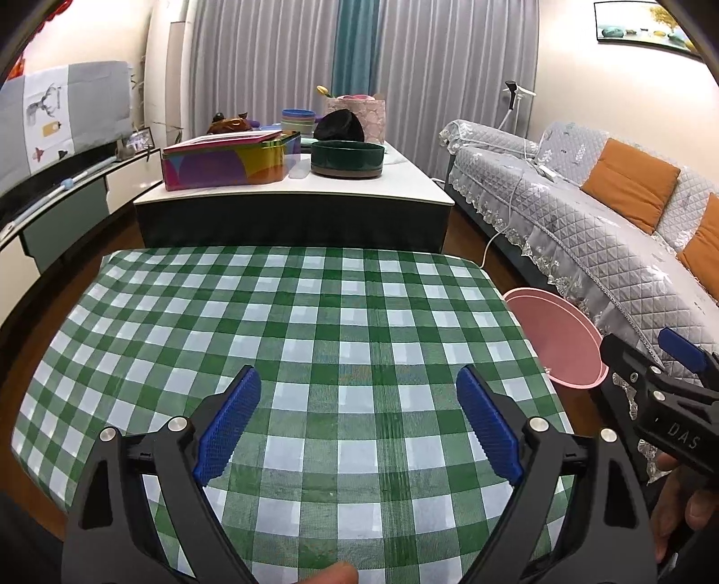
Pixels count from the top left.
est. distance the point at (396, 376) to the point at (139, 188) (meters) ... 1.817
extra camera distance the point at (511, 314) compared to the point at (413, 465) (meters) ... 0.165
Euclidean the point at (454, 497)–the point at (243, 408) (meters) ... 0.189
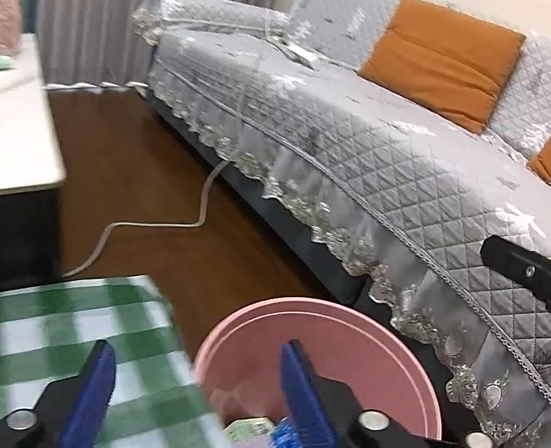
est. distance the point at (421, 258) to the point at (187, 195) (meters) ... 0.717
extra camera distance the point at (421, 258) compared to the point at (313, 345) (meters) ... 0.158
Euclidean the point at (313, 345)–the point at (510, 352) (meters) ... 0.313
